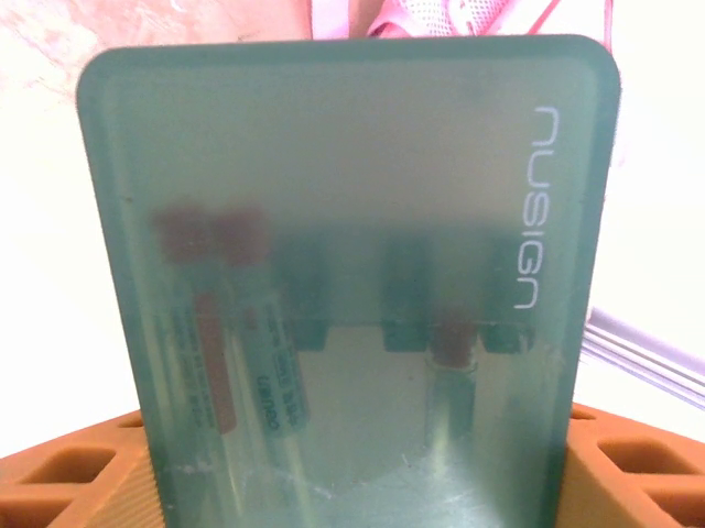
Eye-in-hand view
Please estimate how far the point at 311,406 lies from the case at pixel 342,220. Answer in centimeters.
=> 3
